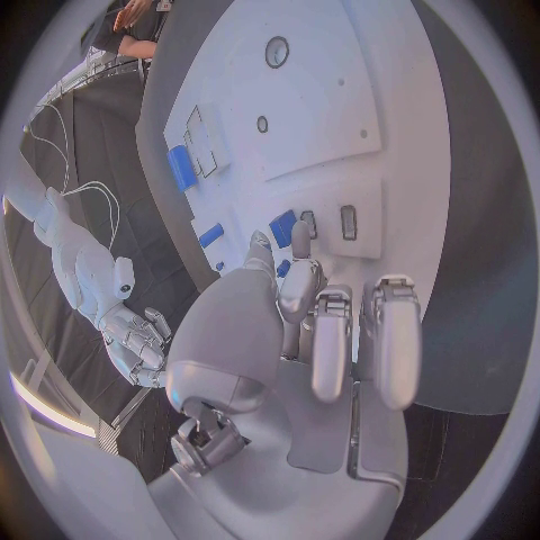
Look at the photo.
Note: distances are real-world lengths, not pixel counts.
The spot at pixel (360, 291) and the spot at pixel (370, 158) sit about 10.1 cm from each other.
The depth of the spot at pixel (370, 158) is 8.0 cm.
The spot at pixel (318, 150) sits 9.5 cm from the camera.
Relative to the camera, the spot at pixel (360, 291) is deeper than the spot at pixel (365, 134) by 6.9 cm.
The z-distance from the camera to the spot at pixel (387, 218) is 9.2 cm.
From where the picture was taken, the spot at pixel (225, 177) is about 17.9 cm away.
The distance from the camera to the spot at pixel (208, 170) is 16.2 cm.
